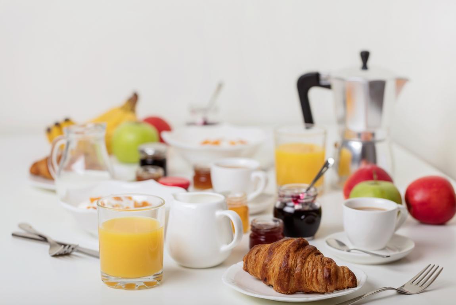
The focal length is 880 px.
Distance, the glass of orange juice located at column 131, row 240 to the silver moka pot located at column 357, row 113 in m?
0.55 m

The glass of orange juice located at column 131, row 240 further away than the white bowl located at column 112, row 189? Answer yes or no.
No

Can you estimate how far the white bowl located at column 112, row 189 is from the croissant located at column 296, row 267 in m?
0.37 m

